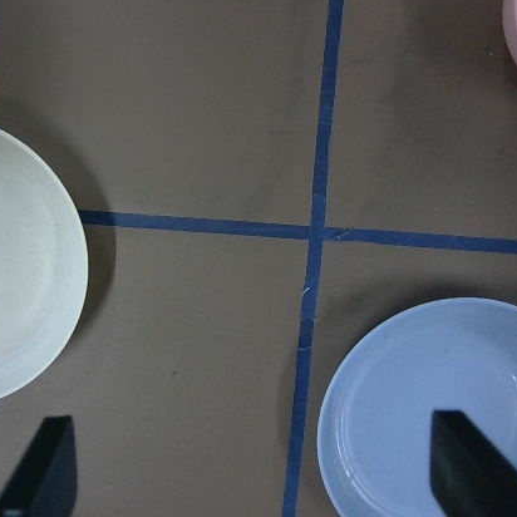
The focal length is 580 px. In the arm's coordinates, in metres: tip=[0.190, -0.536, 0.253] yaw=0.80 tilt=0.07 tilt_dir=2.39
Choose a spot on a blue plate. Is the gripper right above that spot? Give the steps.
Blue plate: pixel (486, 359)
Going straight down, the gripper lands at: (224, 281)
Offset right in the picture ~ 0.189 m
Offset up in the picture ~ -0.062 m
Picture right, in the arm's axes = (cos(yaw), sin(yaw)) = (cos(0.80), sin(0.80)) = (0.697, 0.717)
Picture up, in the arm's axes = (-sin(yaw), cos(yaw)) = (-0.717, 0.697)
Move = offset right * picture right + offset up * picture up = 0.189 * (0.697, 0.717) + (-0.062) * (-0.717, 0.697) = (0.176, 0.092) m
New position = tip + move = (0.190, -0.536) + (0.176, 0.092) = (0.366, -0.444) m
Distance to move = sqrt(0.176**2 + 0.092**2) = 0.199 m
Lined up (within 0.02 m)? 0.199 >= 0.02, so no
